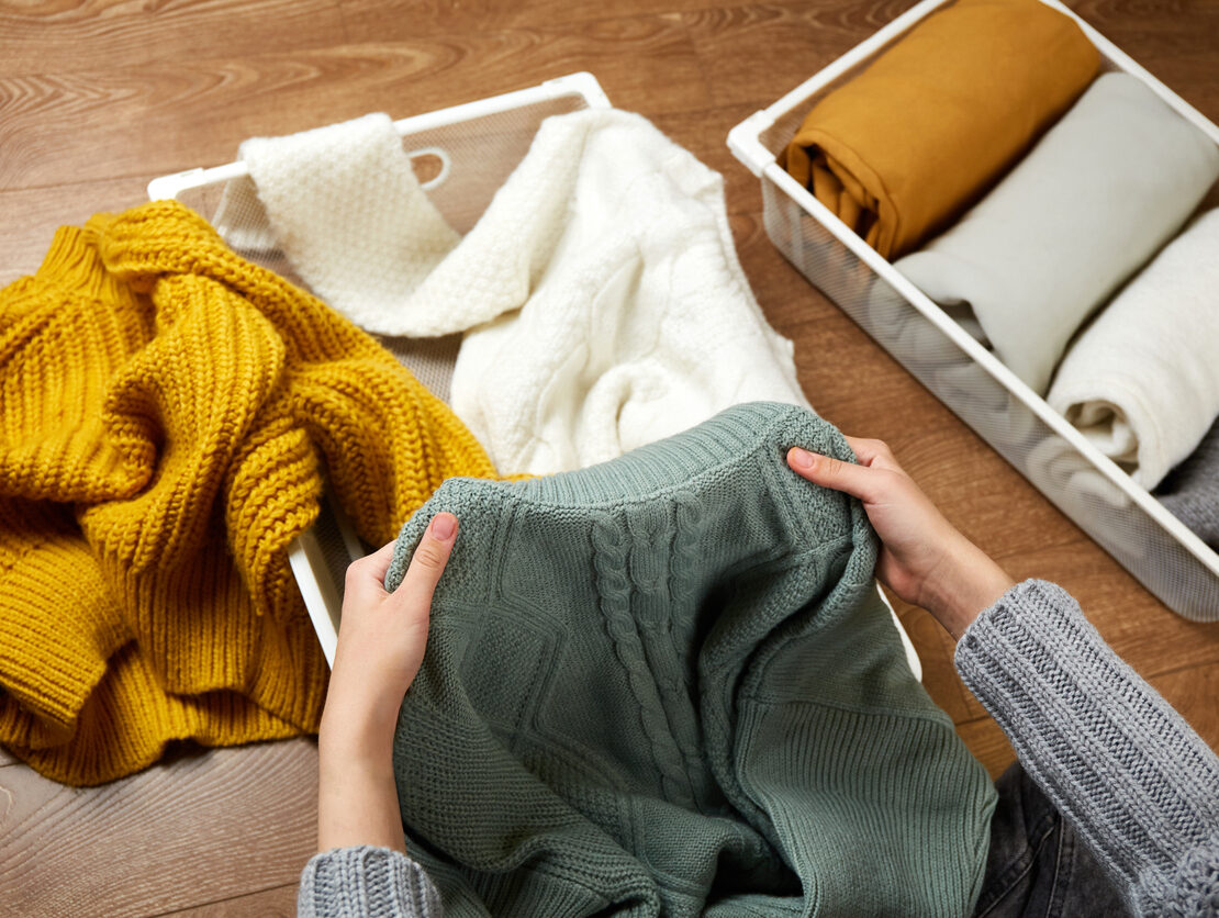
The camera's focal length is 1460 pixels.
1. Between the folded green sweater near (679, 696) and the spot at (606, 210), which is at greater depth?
The spot at (606, 210).
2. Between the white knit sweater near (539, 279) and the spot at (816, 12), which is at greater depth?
The spot at (816, 12).
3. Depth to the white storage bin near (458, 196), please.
114.2 cm.
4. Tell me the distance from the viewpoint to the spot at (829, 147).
109.1 cm.
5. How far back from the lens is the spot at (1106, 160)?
112.2 cm.
